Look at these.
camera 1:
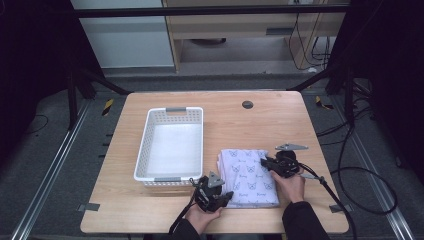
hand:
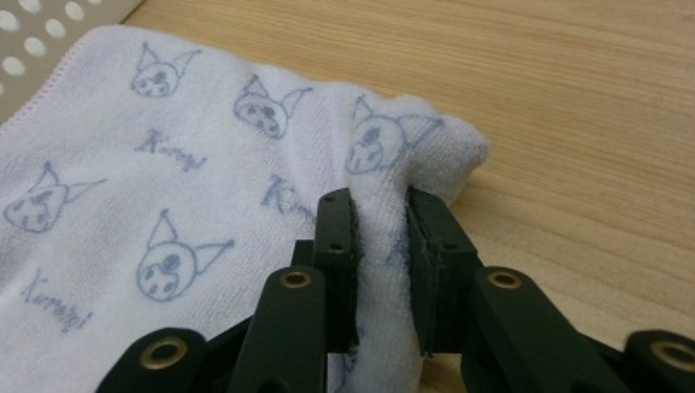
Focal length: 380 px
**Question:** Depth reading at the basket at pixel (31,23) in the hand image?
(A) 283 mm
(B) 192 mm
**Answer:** B

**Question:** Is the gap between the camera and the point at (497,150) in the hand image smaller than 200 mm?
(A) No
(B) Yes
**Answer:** B

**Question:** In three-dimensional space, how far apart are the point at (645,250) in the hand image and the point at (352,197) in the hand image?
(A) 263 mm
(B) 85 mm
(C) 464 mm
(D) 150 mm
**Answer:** B

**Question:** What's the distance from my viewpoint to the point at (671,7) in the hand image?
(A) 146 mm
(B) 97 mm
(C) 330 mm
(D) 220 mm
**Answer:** A

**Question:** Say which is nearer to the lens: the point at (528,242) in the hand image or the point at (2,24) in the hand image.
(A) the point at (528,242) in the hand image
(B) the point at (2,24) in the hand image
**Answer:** A

